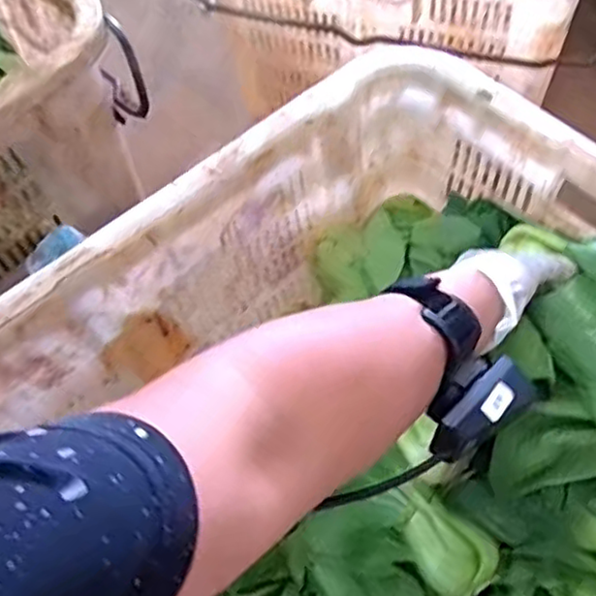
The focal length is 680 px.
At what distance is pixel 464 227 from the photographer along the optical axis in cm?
60.5

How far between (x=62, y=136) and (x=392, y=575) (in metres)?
0.489

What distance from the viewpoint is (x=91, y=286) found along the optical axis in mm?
492

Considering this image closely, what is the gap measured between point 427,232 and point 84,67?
0.338m

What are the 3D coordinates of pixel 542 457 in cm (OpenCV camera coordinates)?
(18.1, 11.7, 49.7)

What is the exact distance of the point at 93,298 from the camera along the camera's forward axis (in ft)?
1.654

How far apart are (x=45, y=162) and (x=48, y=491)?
1.651ft

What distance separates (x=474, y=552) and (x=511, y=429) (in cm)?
11.9

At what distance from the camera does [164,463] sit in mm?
240

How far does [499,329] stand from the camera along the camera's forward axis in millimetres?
441

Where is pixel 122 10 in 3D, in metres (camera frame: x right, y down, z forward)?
(-0.312, -0.519, 1.205)

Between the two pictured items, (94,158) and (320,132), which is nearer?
(320,132)

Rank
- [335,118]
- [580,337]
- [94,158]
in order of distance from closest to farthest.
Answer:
[580,337]
[335,118]
[94,158]

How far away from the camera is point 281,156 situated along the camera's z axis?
540 mm

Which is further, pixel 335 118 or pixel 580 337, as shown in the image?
pixel 335 118

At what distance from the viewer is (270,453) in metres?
0.283

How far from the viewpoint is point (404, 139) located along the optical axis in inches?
24.05

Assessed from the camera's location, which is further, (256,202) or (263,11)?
(263,11)

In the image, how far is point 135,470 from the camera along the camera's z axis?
0.763 feet

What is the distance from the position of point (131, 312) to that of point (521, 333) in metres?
0.299

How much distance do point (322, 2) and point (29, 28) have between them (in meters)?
0.329

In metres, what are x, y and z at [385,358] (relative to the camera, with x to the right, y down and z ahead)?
(0.043, 0.028, 0.329)

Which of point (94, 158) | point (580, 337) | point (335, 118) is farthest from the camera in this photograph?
point (94, 158)
